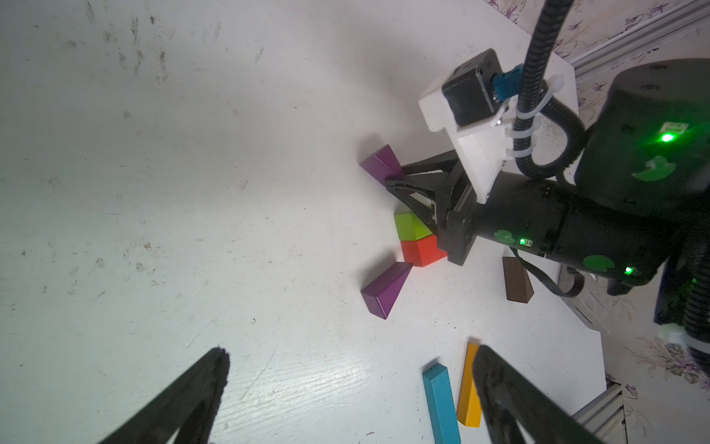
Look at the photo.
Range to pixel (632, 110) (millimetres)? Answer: 129 mm
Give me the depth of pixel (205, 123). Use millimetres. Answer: 210 mm
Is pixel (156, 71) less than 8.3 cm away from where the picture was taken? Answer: No
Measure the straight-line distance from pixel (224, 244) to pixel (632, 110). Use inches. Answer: 10.8 in
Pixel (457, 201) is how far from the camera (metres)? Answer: 0.210 m
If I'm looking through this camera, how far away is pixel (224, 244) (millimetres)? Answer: 209 mm
